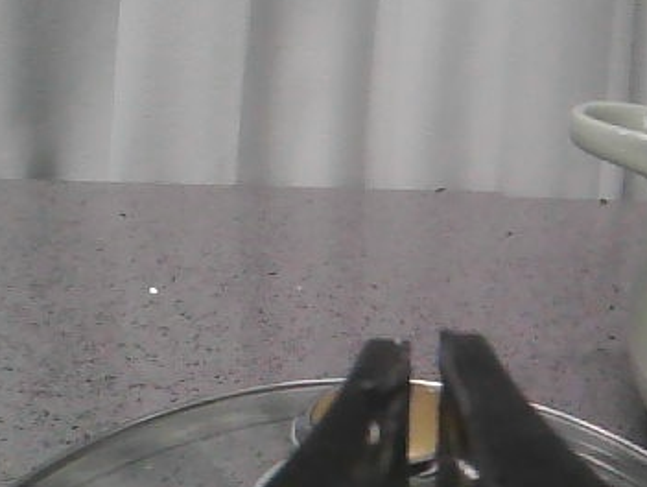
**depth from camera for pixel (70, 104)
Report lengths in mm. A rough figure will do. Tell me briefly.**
Measured from the camera, pixel (70, 104) is 671 mm away.

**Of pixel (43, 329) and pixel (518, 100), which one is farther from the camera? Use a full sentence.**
Between pixel (518, 100) and pixel (43, 329), the object deeper in the scene is pixel (518, 100).

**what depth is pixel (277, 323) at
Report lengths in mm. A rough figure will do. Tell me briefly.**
The range from the camera to pixel (277, 323) is 448 mm.

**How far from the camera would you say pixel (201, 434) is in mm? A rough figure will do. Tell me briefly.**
Along the camera's viewing axis, pixel (201, 434) is 348 mm out.

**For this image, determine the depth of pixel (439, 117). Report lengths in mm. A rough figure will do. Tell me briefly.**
The range from the camera to pixel (439, 117) is 671 mm.

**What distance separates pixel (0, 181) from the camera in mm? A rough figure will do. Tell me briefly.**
Pixel (0, 181) is at a depth of 667 mm.

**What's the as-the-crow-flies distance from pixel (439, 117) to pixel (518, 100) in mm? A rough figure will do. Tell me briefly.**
The distance of pixel (439, 117) from pixel (518, 100) is about 60 mm.

